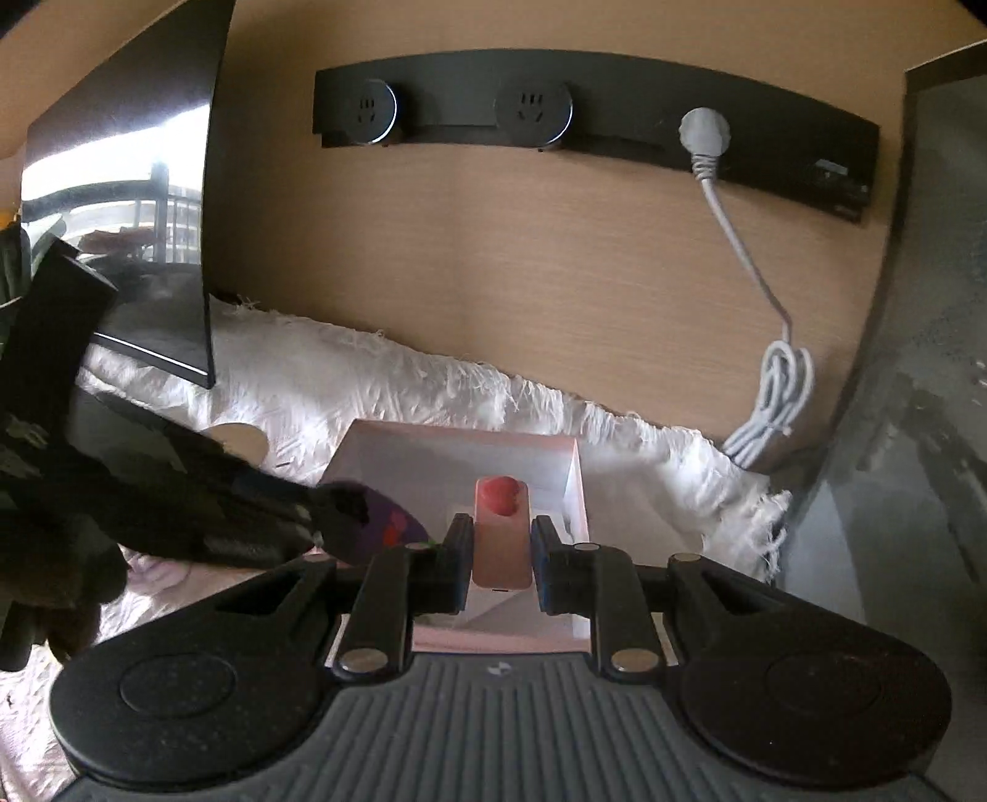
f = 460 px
### Toward which side of the image, left or right, must the monitor move to be horizontally centred?
right

### To head to the eggplant toy, should the monitor move down or up in the image?
down

### Taking the red heart as the fixed target, in which direction, right or left, must the monitor travel within the frame?
right

### With the monitor as the destination, does the red heart travel closer to the camera or farther from the camera?
farther

